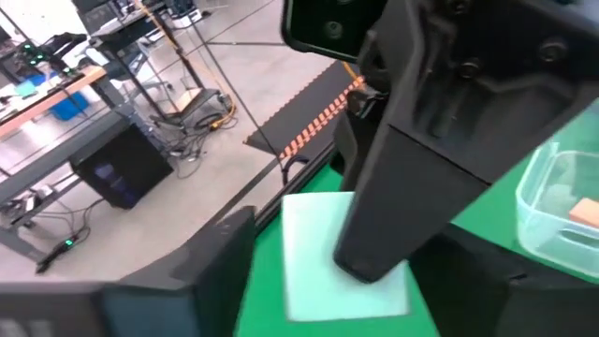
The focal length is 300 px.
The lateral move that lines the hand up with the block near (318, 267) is 0.2 in left.
